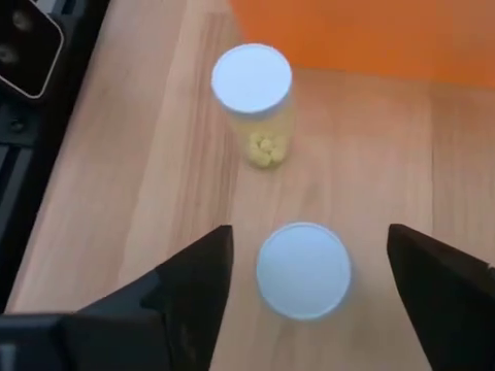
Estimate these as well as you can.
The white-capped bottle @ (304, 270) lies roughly 20 millimeters from the fingertips.
